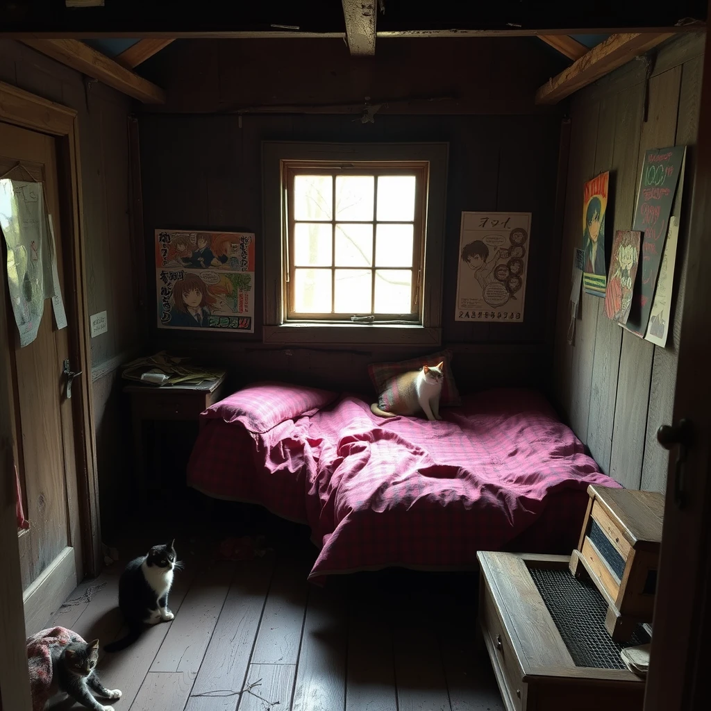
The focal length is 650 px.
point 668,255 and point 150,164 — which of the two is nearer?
point 668,255

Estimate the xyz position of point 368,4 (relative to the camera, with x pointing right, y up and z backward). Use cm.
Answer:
(4, 101, -187)

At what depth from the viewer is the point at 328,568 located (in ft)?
8.07

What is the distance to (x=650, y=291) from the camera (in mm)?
2307

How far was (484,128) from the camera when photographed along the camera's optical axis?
11.6 ft

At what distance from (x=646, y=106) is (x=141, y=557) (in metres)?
2.63

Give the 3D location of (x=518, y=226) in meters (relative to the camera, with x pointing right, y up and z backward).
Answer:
(0.91, 0.72, -3.63)

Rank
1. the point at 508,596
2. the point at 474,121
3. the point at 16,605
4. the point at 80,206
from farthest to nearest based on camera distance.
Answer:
the point at 474,121 → the point at 80,206 → the point at 508,596 → the point at 16,605

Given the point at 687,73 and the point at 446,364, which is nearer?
the point at 687,73

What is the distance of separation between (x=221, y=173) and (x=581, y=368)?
220 cm

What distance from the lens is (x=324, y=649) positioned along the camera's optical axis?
2.39 m

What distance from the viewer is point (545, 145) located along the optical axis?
3549 millimetres

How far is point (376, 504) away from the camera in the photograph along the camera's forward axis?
8.27 feet

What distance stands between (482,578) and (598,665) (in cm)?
59

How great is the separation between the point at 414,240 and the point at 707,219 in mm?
2798

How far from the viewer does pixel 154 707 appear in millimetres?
2084

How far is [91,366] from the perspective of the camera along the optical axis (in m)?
3.03

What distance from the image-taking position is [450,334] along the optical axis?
148 inches

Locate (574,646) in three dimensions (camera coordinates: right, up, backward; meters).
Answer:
(0.63, -0.84, -1.87)

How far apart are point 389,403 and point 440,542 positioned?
3.76 feet

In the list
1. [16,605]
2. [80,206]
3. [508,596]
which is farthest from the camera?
[80,206]

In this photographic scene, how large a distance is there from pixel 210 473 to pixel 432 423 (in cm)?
116

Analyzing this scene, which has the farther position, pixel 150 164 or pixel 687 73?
pixel 150 164
